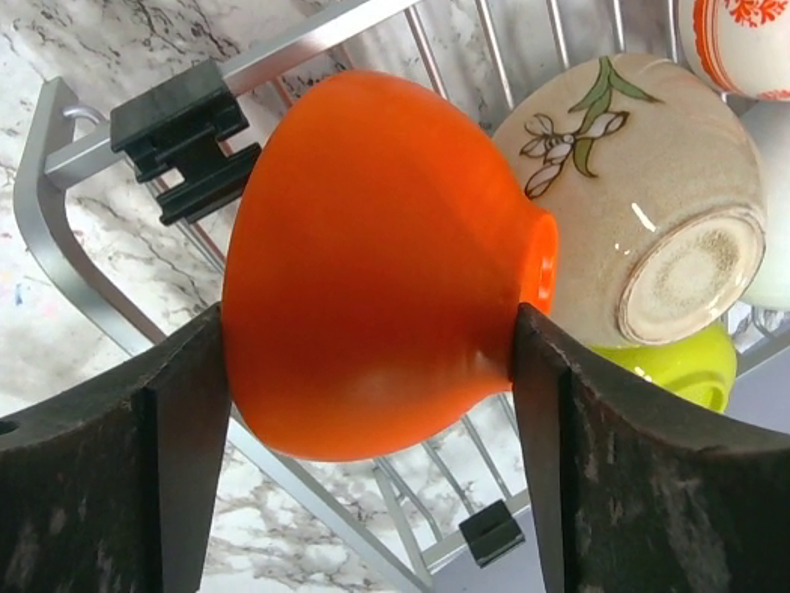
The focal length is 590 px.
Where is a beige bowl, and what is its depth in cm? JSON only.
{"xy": [641, 163], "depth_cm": 18.3}
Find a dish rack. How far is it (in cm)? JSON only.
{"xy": [62, 157], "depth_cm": 14.4}
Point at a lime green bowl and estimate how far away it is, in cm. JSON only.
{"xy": [694, 367], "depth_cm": 26.4}
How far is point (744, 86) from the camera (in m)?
0.227
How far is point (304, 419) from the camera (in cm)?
12.5
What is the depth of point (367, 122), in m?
0.132
